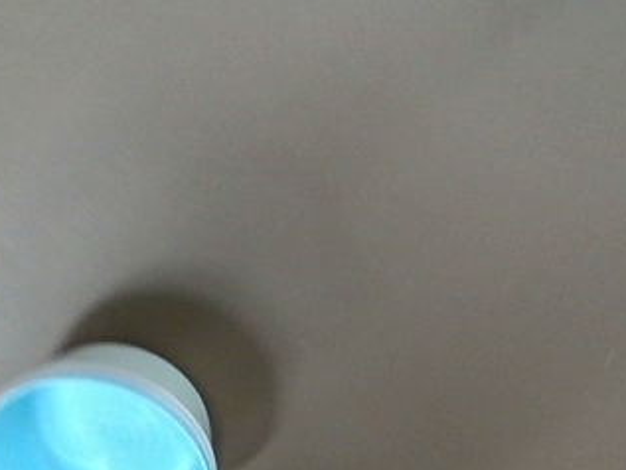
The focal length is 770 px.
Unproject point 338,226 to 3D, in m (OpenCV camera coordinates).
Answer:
(0.012, -0.003, 0.354)

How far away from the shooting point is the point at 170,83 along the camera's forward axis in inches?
13.36

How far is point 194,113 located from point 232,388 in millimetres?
136

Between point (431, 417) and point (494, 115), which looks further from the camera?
point (431, 417)

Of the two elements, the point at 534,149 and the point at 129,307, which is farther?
the point at 129,307

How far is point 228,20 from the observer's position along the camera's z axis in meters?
0.33

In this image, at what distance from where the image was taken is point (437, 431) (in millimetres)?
383

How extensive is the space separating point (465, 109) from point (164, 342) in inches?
7.03

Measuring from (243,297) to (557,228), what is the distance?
0.15 meters

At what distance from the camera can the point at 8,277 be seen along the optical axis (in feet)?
1.20

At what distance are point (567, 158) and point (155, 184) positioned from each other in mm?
184

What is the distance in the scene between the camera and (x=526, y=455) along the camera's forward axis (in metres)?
0.39

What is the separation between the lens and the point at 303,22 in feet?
1.08

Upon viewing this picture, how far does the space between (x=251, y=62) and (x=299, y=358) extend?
14.1 cm

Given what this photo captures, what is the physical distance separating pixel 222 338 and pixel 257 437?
0.06 meters

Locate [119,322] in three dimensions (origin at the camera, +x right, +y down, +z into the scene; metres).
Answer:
(-0.095, 0.043, 0.372)

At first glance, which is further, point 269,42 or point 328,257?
point 328,257

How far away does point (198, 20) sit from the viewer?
33.1 cm

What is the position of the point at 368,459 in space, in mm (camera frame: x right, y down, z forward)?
(29, 117, 389)

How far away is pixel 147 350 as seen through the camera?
37.5cm

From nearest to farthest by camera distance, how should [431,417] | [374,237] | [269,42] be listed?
[269,42] < [374,237] < [431,417]

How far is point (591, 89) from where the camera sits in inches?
13.06

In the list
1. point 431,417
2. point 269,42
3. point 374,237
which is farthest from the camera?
point 431,417
